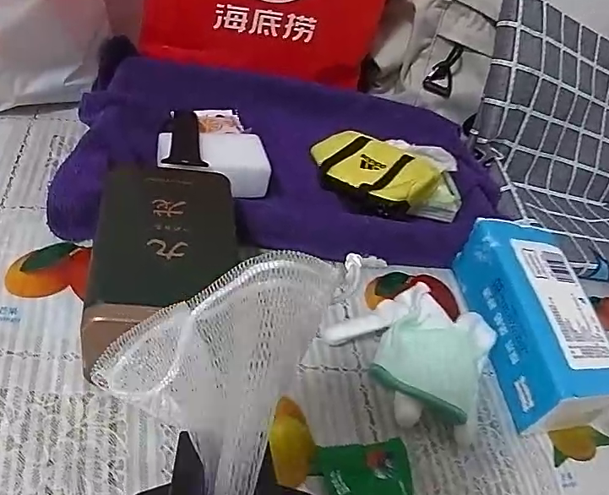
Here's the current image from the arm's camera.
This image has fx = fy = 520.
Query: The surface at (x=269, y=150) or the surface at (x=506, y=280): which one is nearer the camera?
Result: The surface at (x=506, y=280).
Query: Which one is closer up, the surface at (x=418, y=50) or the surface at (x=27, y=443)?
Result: The surface at (x=27, y=443).
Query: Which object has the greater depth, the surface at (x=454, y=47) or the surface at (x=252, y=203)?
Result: The surface at (x=454, y=47).
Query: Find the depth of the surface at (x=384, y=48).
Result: 543 millimeters.
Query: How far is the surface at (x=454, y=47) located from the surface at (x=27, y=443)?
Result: 542 millimeters.
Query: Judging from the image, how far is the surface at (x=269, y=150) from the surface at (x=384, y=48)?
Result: 199 millimeters.
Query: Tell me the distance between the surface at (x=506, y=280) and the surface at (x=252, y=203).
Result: 189 millimeters.
